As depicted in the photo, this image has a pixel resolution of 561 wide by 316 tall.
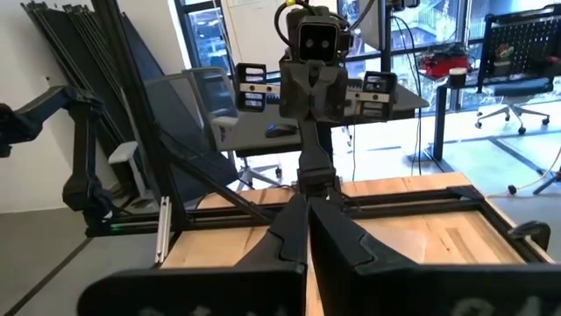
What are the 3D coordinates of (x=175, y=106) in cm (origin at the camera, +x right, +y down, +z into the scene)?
(-77.9, -36.1, 200.5)

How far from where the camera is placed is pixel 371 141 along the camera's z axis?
10.324 ft

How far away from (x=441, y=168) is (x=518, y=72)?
2.995 feet

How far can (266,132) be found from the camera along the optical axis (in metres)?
1.14

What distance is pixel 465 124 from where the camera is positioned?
3.26 meters

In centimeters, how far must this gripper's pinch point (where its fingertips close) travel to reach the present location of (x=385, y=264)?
5.2

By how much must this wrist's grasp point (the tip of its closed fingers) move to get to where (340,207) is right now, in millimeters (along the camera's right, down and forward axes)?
(120, 101, 570)

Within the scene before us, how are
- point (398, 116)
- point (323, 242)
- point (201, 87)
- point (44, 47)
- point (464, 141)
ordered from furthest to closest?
1. point (464, 141)
2. point (44, 47)
3. point (201, 87)
4. point (398, 116)
5. point (323, 242)

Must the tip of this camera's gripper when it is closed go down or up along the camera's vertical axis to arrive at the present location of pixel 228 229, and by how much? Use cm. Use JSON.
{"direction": "down", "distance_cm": 16.3}

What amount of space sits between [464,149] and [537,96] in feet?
3.87

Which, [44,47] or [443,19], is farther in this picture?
[443,19]

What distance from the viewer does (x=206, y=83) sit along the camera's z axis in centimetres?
203.1

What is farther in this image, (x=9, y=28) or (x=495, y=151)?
(x=495, y=151)

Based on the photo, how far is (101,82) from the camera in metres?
2.52

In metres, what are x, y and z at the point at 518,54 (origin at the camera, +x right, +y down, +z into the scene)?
(1.518, -0.670, 1.835)

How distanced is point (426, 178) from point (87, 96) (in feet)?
3.07

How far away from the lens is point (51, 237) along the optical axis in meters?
2.27

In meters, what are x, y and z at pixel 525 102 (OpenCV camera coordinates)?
(2.589, -0.598, 3.036)

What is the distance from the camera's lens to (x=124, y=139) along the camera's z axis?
2605 millimetres

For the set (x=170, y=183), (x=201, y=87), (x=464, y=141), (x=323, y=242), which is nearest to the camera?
(x=323, y=242)

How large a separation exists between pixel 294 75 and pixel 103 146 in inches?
116.23

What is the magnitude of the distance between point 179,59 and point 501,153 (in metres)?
3.40

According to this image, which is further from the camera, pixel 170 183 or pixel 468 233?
pixel 170 183

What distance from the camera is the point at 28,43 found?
2.26m

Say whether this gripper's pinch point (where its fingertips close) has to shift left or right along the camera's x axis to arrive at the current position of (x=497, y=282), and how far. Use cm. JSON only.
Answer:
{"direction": "right", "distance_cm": 1.6}

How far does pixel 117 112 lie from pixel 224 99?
1.21 meters

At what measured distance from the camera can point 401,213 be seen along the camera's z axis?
2.180ft
